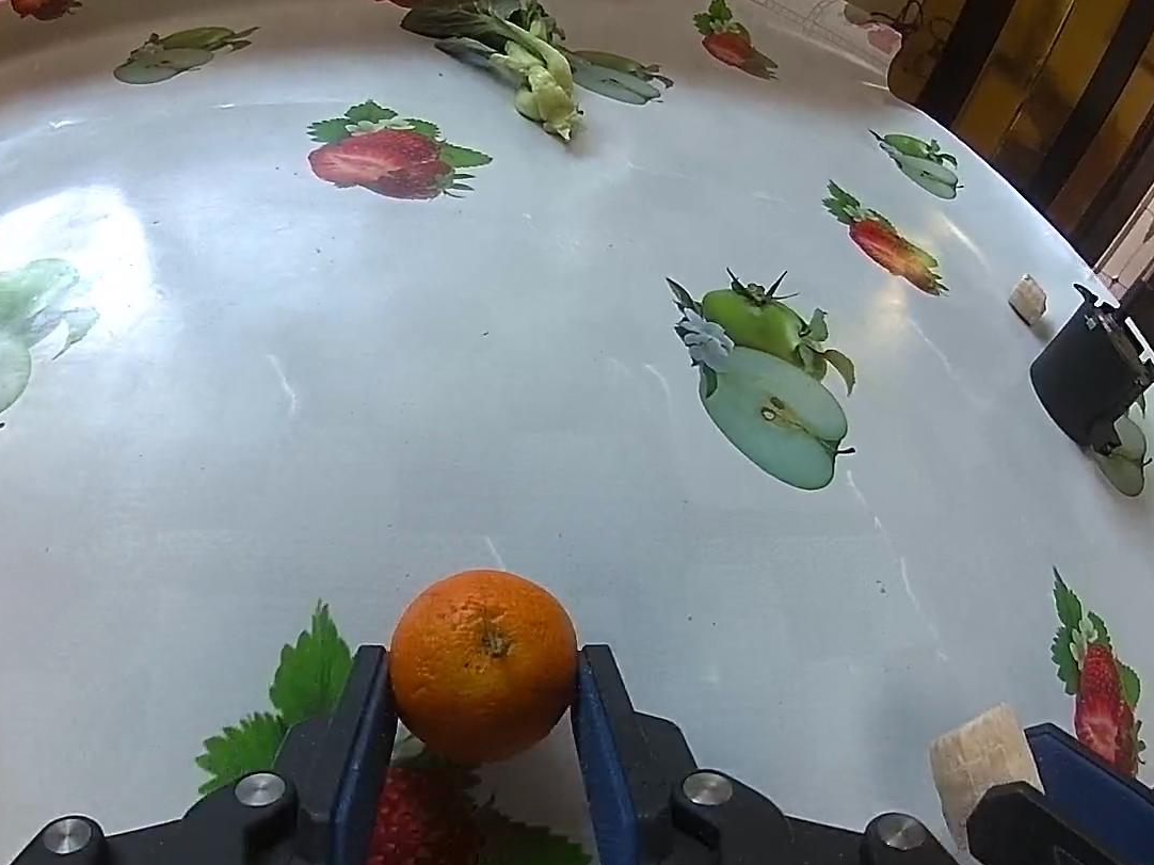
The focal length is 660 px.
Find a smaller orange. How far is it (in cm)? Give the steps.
Pixel: (481, 654)
Endpoints: (461, 572), (508, 758)
Size in pixels = sqrt((508 - 461)^2 + (758 - 572)^2) = 192 px
Real size ≈ 3.4 cm
Distance from the camera = focal length * real size / size in pixels = 660 * 3.4 / 192 = 11.7 cm
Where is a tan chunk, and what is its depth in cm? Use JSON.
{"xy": [984, 755], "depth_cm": 10.0}
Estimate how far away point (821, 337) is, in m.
0.229
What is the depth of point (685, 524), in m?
0.171
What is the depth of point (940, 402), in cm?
22.5
